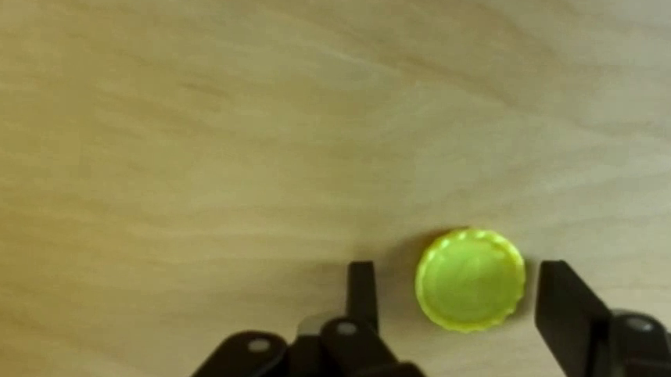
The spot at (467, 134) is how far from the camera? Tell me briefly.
15.3cm.
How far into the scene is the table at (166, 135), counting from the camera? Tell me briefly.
Approximately 15.6cm.
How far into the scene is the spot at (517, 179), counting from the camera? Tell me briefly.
15.6cm from the camera.
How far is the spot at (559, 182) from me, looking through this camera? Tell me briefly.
15.6cm, roughly.
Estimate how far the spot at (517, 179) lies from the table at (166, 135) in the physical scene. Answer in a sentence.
I get 9.5cm.
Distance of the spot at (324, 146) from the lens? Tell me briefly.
Somewhere near 15.5cm.
